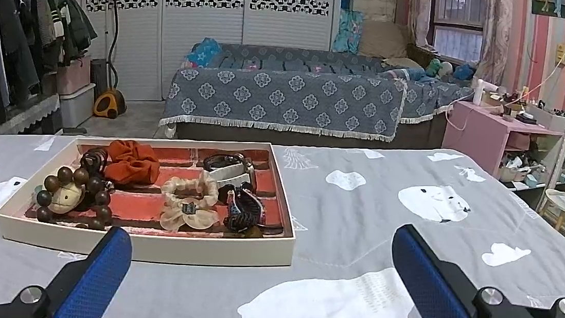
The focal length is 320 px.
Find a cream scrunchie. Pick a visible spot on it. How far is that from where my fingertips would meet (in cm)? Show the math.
Where the fingertips would meet: pixel (260, 227), depth ≈ 12.9 cm
Cream scrunchie: pixel (197, 213), depth ≈ 34.2 cm
Forward = object depth − fingertip depth = 34.2 − 12.9 = 21.3 cm
Right of the fingertips ≈ -6.8 cm
Down from the fingertips ≈ 4.5 cm
Total distance = √(forward² + right² + down²) = √(21.3² + (-6.8)² + 4.5²) = 22.8 cm
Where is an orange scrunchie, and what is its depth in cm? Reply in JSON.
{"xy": [134, 164], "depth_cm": 40.8}
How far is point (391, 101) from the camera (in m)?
1.689
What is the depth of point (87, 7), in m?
3.106
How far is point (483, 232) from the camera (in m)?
0.319
